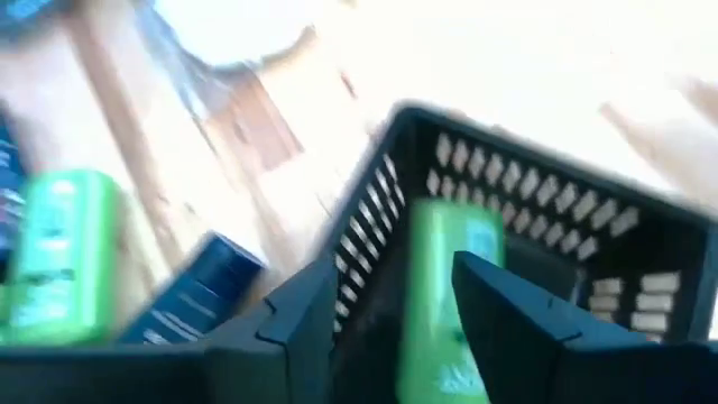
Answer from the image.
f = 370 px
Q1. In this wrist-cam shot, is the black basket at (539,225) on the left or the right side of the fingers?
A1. Right.

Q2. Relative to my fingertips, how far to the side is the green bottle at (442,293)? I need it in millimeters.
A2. Right 18 millimeters.

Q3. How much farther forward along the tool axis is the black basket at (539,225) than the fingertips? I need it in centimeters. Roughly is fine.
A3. 4 centimeters.

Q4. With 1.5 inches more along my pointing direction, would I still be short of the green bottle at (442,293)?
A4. Nope.

